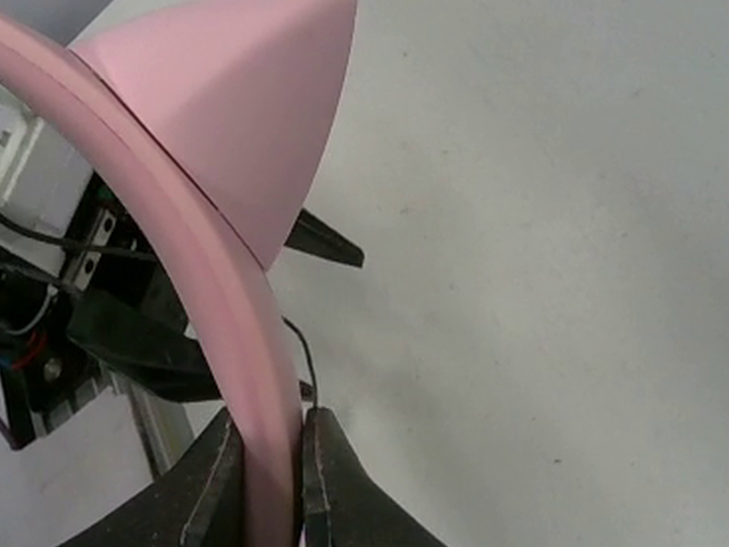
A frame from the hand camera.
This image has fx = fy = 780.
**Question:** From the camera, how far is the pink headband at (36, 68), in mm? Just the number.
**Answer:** 119

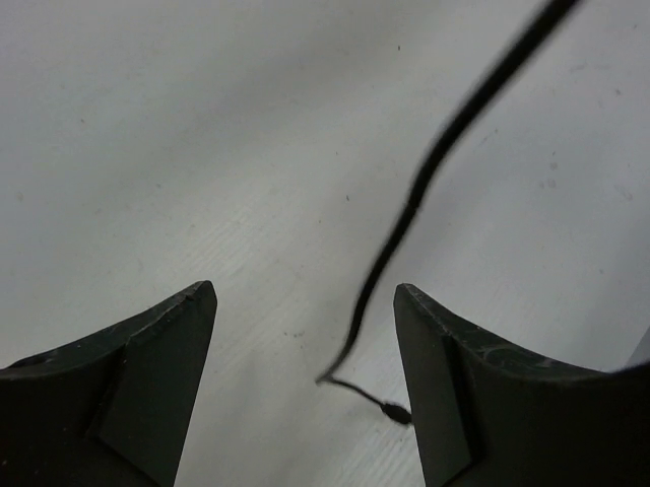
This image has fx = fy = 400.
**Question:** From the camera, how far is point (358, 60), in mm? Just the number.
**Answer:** 317

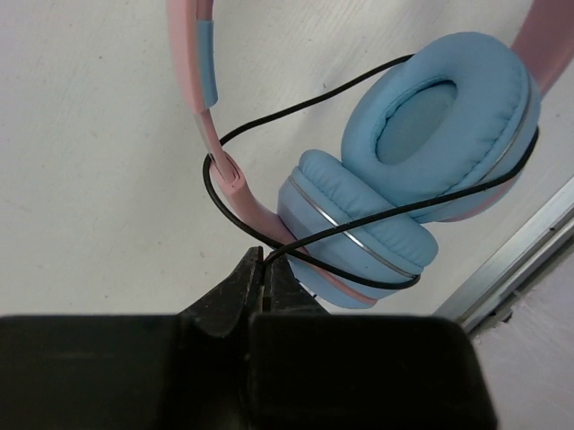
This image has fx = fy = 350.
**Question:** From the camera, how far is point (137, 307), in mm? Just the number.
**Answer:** 372

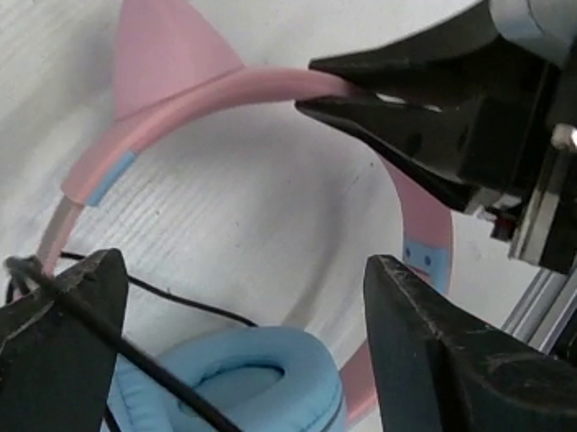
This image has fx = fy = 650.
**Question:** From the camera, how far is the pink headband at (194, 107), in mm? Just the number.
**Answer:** 215

